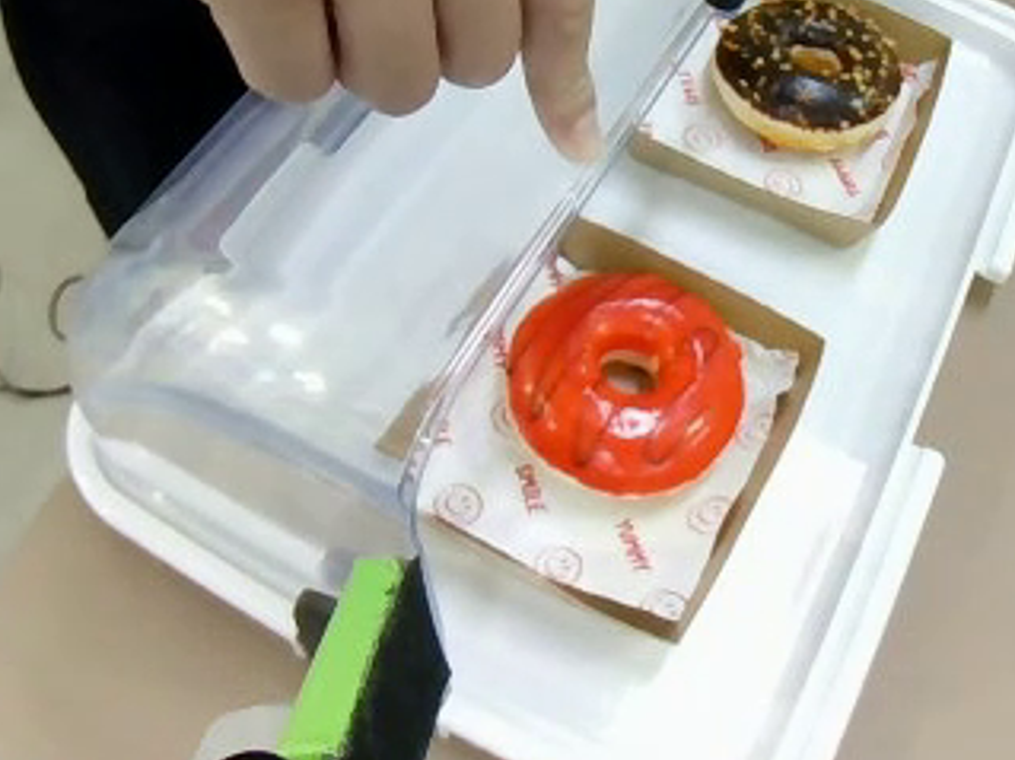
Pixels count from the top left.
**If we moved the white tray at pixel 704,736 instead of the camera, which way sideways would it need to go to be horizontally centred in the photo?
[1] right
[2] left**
2

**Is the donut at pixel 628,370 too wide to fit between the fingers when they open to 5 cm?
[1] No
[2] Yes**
2

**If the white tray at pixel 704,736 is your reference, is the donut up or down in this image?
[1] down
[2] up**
2

